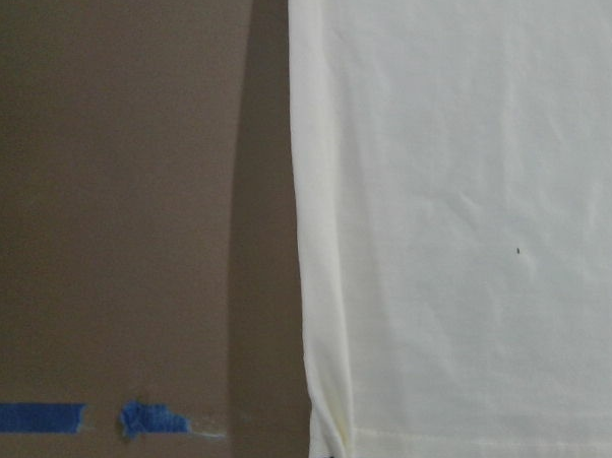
depth of the spot at pixel (58, 182) = 7 inches
the spot at pixel (31, 394) depth value = 7 inches
depth reading for the spot at pixel (607, 101) = 9 inches
lens-to-spot at pixel (294, 10) distance = 8 inches
camera range to the spot at pixel (225, 219) = 7 inches
the spot at pixel (333, 119) depth from viewpoint = 8 inches
